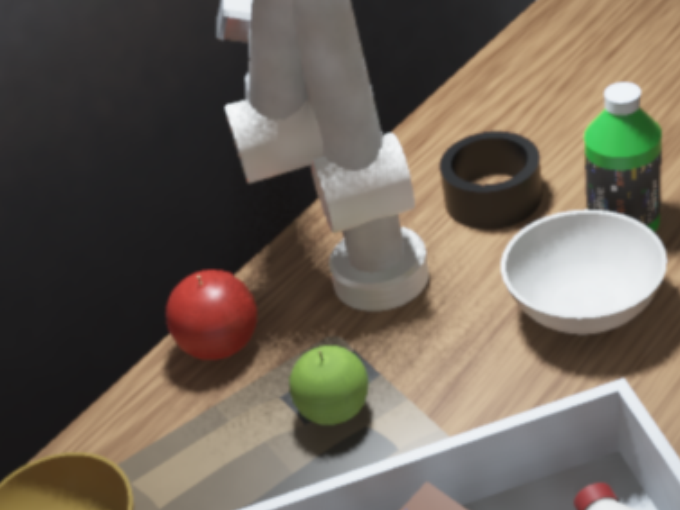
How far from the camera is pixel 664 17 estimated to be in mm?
1374

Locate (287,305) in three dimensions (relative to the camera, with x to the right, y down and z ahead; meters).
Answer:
(-0.051, 0.049, 1.108)

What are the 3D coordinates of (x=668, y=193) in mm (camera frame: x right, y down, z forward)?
(321, -59, 1134)

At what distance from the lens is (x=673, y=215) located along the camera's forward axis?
3.639ft

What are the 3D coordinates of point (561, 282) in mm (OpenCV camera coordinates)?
(204, 25, 1060)

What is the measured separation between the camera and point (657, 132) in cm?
103.6

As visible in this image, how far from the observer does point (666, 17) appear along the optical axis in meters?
1.37

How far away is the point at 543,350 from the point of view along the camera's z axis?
1.01m

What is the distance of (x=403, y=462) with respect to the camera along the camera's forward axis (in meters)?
0.84

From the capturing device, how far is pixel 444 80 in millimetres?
1821

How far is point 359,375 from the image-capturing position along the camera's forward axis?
0.96m

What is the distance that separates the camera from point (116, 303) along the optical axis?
1401 mm
